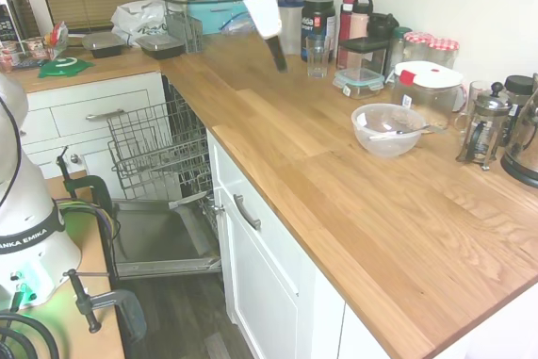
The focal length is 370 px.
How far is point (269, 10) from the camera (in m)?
0.594
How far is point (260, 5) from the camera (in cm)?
58.8
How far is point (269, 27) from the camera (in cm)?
61.0
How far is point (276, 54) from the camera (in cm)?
69.5
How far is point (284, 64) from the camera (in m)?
0.718
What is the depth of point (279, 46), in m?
0.683
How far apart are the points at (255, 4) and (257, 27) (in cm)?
3.8
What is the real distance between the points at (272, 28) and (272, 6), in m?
0.037
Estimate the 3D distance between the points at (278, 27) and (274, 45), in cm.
6.7
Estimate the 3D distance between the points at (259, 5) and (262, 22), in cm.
2.7
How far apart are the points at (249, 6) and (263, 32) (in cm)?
4.9
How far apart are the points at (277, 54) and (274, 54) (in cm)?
0.6
